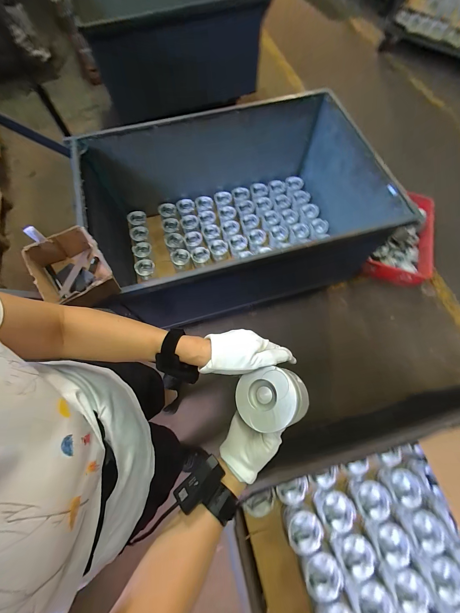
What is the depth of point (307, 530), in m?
0.624
